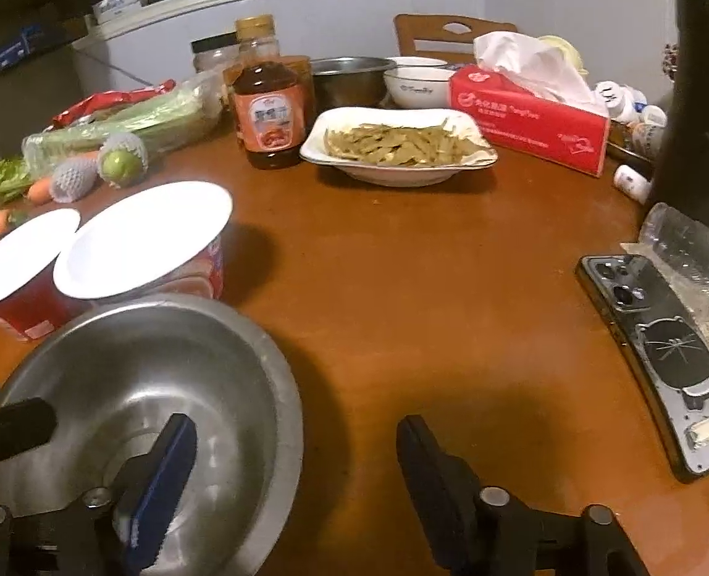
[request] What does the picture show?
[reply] A wooden table holds metal and white bowls, a plate of food, a sauce bottle, a red tissue box, vegetables and a phone, with gripper fingers in the foreground.
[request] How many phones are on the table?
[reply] One
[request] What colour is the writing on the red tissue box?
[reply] White
[request] How far away from the viewer does the bowl at (159,393) sit? I need it in centimetres. Leave out the unit.
[reply] 15.7
[request] What distance separates the surface at (35,71) from the camera? I need it in centimetres. Leave out the unit.
[reply] 75.9
